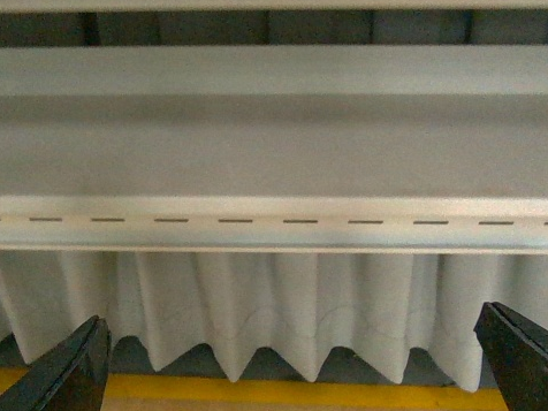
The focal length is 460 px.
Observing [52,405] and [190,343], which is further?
[190,343]

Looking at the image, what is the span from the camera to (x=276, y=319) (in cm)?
83.2

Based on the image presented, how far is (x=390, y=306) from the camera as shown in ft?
2.607

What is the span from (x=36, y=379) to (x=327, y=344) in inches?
32.27

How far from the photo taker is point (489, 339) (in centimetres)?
9.8

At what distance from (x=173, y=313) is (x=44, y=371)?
2.542ft

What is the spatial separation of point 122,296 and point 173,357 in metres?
0.147

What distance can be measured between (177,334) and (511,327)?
829mm

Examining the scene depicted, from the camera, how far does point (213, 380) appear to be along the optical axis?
0.818 metres

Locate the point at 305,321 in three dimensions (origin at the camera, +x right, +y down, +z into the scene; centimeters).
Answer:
(5.3, 20.0, 79.1)

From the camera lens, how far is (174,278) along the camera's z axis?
80.5 cm

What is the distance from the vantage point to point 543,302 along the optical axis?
0.768m

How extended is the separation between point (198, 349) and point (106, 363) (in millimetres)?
808

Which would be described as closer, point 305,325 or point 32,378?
point 32,378

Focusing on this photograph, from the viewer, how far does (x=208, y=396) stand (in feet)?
2.599

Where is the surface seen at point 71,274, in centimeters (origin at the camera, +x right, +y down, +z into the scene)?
(-34.1, 11.7, 74.6)

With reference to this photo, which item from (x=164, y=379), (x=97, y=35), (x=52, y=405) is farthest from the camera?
(x=164, y=379)

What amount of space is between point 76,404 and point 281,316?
30.26 inches

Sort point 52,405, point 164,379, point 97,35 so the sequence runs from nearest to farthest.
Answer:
point 52,405
point 97,35
point 164,379

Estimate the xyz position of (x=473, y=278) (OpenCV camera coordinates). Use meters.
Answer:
(0.320, 0.117, 0.759)

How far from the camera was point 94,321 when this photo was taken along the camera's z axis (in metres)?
0.092

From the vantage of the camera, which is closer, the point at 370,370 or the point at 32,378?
the point at 32,378

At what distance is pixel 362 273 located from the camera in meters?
0.810
